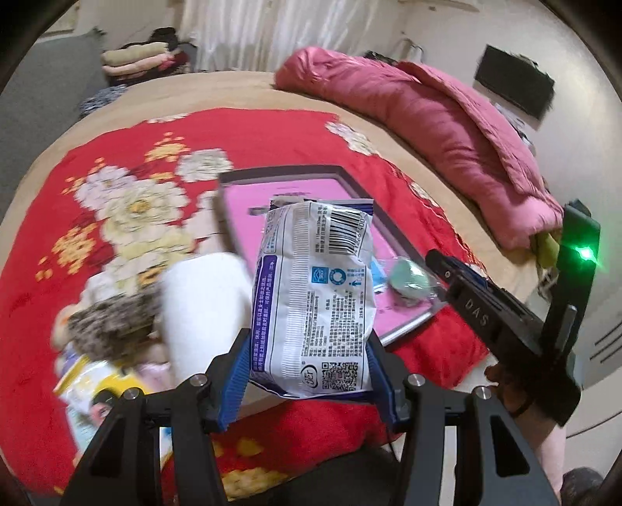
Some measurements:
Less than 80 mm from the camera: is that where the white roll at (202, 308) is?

no

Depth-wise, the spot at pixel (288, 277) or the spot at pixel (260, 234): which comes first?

the spot at pixel (288, 277)

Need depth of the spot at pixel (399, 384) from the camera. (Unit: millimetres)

approximately 73 mm

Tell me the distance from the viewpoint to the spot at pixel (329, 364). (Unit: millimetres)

approximately 99 mm

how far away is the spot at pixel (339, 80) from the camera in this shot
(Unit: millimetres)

approximately 778 mm

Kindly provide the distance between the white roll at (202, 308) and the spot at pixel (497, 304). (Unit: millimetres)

approximately 196 mm

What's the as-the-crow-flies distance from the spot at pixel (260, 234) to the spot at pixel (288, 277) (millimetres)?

approximately 205 mm

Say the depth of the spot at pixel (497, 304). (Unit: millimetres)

approximately 112 mm

